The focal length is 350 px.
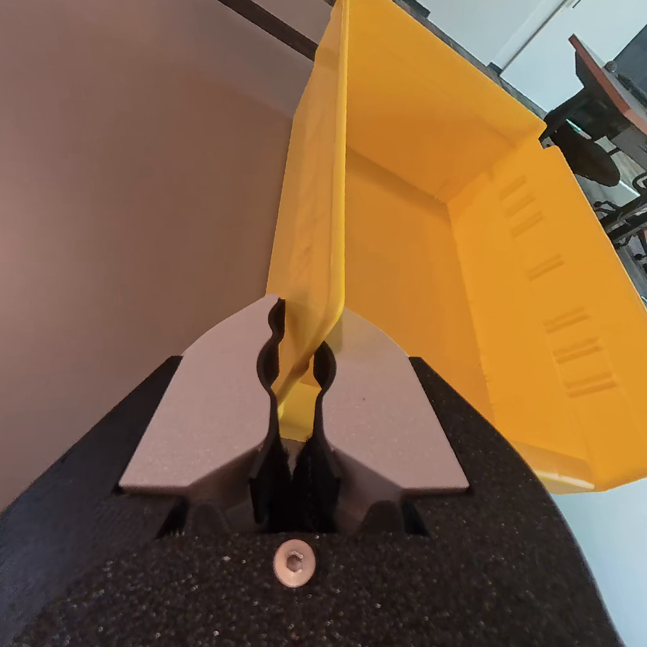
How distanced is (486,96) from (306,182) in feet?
0.715

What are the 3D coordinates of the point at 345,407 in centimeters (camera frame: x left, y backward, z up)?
(-0.4, -8.1, -1.9)

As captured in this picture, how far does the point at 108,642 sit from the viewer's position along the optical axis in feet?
0.134

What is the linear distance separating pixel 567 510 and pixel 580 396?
97mm

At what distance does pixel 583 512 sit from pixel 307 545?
0.309 meters

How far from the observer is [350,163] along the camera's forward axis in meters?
0.314

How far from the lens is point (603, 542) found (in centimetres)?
26.7

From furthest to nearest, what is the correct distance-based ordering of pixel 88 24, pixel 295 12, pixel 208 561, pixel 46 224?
pixel 295 12 → pixel 88 24 → pixel 46 224 → pixel 208 561

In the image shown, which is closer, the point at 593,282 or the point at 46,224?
the point at 46,224

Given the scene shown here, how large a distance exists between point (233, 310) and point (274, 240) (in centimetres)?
6.4

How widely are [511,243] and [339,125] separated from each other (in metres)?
0.216

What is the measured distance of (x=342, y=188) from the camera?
0.416ft

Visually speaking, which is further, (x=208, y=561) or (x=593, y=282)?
(x=593, y=282)

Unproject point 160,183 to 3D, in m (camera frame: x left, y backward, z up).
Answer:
(0.099, -0.203, 0.084)

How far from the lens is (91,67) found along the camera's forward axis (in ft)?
0.703

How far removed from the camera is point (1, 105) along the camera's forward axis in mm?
171

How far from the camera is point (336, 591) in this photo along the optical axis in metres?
0.048

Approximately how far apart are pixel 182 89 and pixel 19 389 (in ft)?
0.772

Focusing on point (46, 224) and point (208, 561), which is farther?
point (46, 224)

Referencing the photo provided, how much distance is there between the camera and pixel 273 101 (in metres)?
0.306

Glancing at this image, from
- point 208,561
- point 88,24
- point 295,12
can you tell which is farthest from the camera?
point 295,12

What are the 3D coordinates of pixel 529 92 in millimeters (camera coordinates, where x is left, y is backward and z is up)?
(-2437, -4361, 2774)

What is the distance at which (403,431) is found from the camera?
76mm
